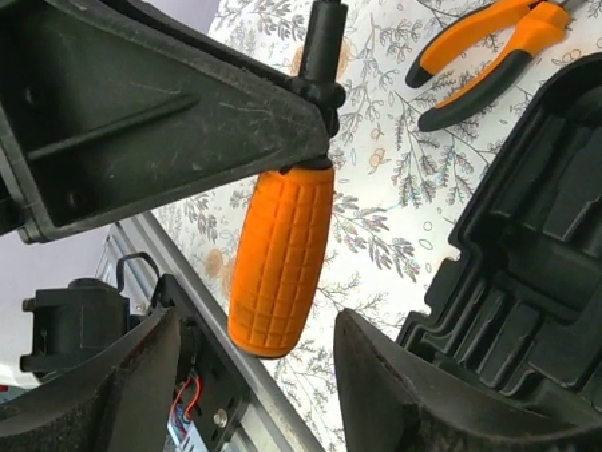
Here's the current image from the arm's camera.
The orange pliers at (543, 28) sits 0.283 m from the camera.
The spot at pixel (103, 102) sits 0.142 m from the camera.
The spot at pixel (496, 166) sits 0.266 m from the camera.
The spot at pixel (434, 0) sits 0.365 m from the camera.
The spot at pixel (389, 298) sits 0.337 m from the camera.
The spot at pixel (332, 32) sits 0.136 m from the camera.
